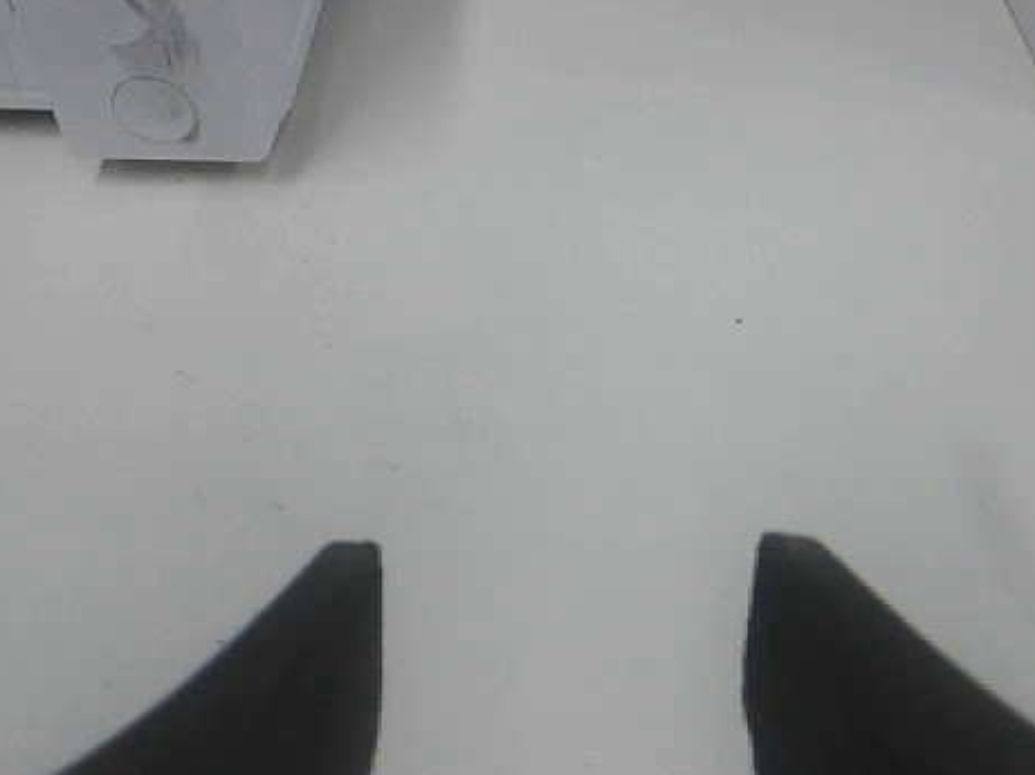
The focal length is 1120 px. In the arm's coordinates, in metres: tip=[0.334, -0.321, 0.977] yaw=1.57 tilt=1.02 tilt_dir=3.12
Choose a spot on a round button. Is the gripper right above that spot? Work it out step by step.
Round button: at (151, 106)
Where the gripper would land: below the image
Offset right in the image ≈ -0.169 m
Offset up in the image ≈ 0.340 m
Image right, in the arm's axes = (cos(yaw), sin(yaw)) = (cos(1.57), sin(1.57)) = (0.001, 1.000)
Image up, in the arm's axes = (-sin(yaw), cos(yaw)) = (-1.000, 0.001)
Move = offset right × image right + offset up × image up = -0.169 × (0.001, 1.000) + 0.340 × (-1.000, 0.001) = (-0.340, -0.169) m
New position = tip + move = (0.334, -0.321) + (-0.340, -0.169) = (-0.006, -0.490) m
Length of the move = √((-0.340)² + (-0.169)²) = 0.380 m
Lined up (within 0.02 m)? 0.380 ≥ 0.02, so no
